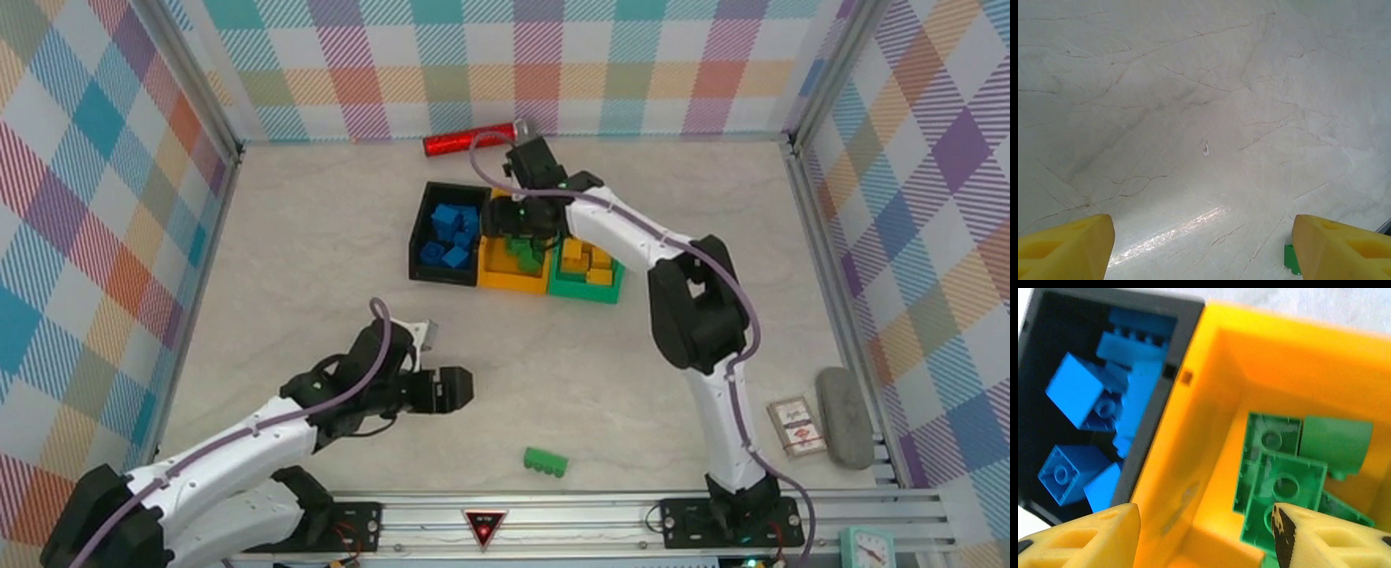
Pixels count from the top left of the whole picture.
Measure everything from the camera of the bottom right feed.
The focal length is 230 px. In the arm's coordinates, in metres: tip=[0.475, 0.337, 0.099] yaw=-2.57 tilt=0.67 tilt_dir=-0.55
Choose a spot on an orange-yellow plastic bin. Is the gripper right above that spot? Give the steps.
Orange-yellow plastic bin: pixel (1216, 381)
Spot straight below the gripper: (1232, 495)
Offset right in the image ≈ 0.002 m
Offset up in the image ≈ 0.061 m
Image right, in the arm's axes = (cos(yaw), sin(yaw)) = (cos(-2.57), sin(-2.57)) = (-0.841, -0.541)
Image up, in the arm's axes = (-sin(yaw), cos(yaw)) = (0.541, -0.841)
Move = offset right × image right + offset up × image up = 0.002 × (-0.841, -0.541) + 0.061 × (0.541, -0.841) = (0.031, -0.052) m
Goal = tip + move = (0.475, 0.337) + (0.031, -0.052) = (0.506, 0.285) m
Distance to move = √(0.031² + (-0.052)²) = 0.061 m
Lined up (within 0.02 m)? 0.061 ≥ 0.02, so no
